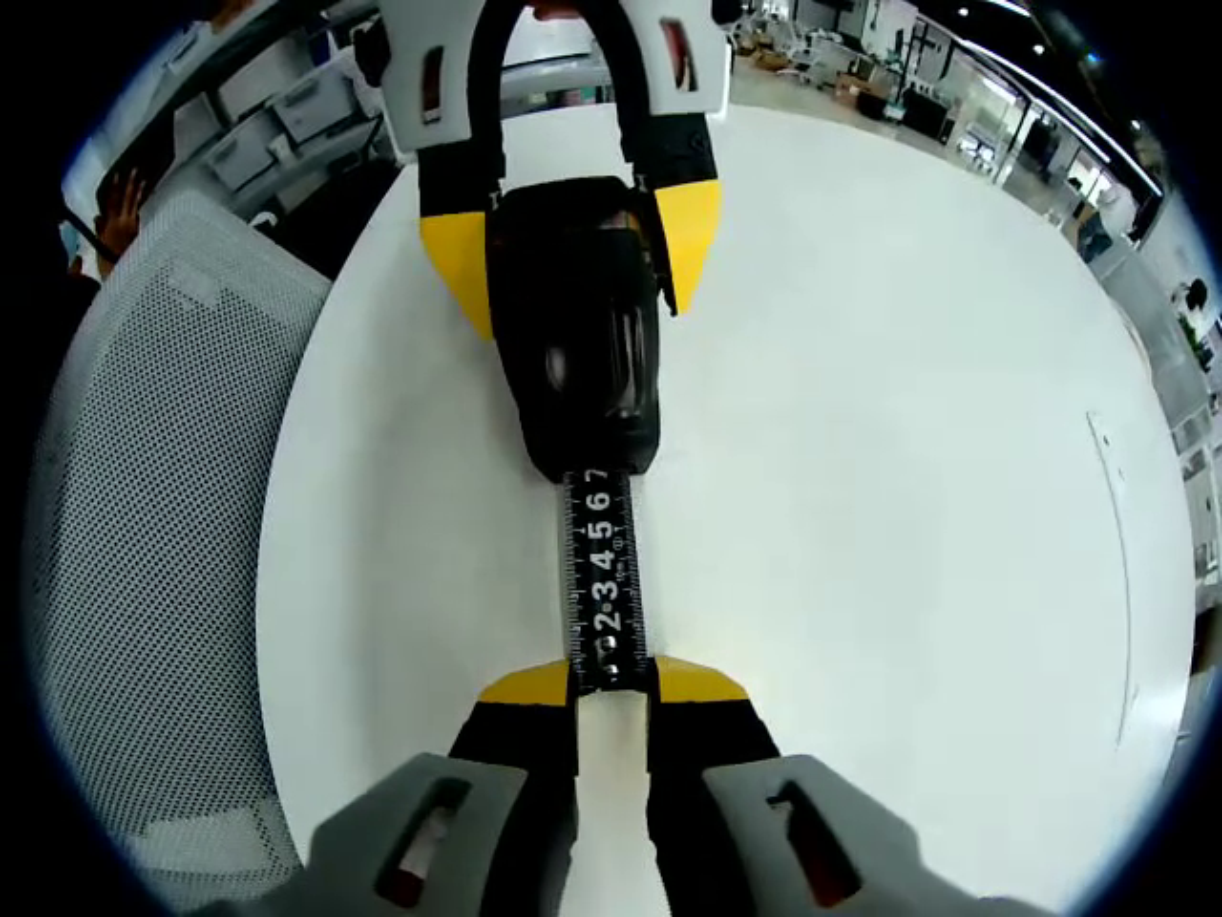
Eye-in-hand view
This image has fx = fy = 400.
- From this photo, how wide is the black tape measure located at (608,660)? Reply in plain English.
- For the black tape measure located at (608,660), the width is 2.3cm.
- How far from the camera would you say the black tape measure located at (608,660) is? Reply in plain English.
- Along the camera's viewing axis, the black tape measure located at (608,660) is 11.3cm out.
